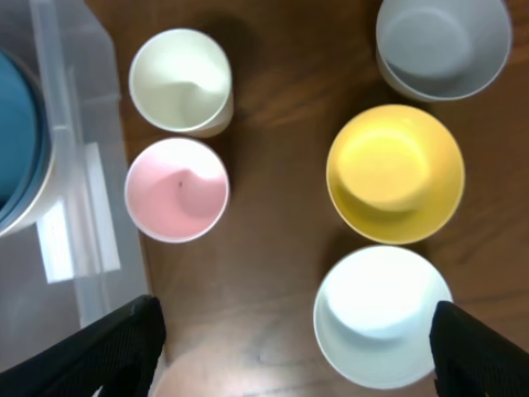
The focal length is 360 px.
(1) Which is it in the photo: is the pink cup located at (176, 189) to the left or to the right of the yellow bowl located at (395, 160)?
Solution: left
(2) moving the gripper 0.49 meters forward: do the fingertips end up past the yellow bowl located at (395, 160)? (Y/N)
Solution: Y
